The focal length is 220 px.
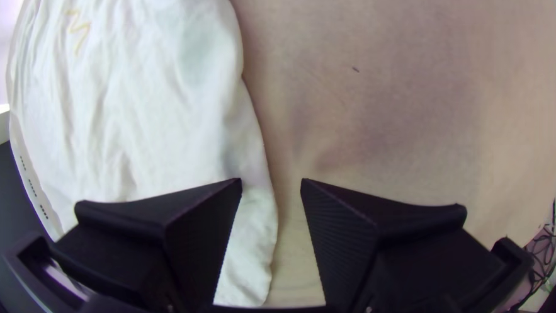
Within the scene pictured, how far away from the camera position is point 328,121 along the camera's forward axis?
110 mm

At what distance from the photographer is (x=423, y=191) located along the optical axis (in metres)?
0.116

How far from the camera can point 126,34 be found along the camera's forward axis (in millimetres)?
106

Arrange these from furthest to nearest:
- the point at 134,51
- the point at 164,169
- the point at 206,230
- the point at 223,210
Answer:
1. the point at 164,169
2. the point at 134,51
3. the point at 223,210
4. the point at 206,230

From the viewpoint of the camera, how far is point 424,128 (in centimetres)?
10.1

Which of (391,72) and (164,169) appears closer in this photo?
(391,72)

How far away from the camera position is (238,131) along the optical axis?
0.378 ft

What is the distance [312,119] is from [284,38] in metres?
0.045

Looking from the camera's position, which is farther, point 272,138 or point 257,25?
point 272,138

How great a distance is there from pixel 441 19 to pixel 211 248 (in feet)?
0.513

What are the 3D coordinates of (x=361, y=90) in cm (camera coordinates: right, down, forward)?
(4.2, -3.2, 10.0)

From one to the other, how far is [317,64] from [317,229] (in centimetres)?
7.7

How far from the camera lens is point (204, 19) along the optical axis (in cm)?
9.6

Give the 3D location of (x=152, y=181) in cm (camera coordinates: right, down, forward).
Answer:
(-10.0, 2.3, 15.1)

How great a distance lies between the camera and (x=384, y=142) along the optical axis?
0.108m

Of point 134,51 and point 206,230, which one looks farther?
point 134,51

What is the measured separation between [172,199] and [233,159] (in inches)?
2.39

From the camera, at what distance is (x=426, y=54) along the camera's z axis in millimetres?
84

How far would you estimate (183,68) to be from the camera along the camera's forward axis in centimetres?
11.0

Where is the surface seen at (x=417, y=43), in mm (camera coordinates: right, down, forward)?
(74, -56, 83)

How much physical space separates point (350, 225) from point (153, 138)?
0.136 meters

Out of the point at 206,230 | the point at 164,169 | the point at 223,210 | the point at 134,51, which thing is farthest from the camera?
the point at 164,169

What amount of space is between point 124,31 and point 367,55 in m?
0.160
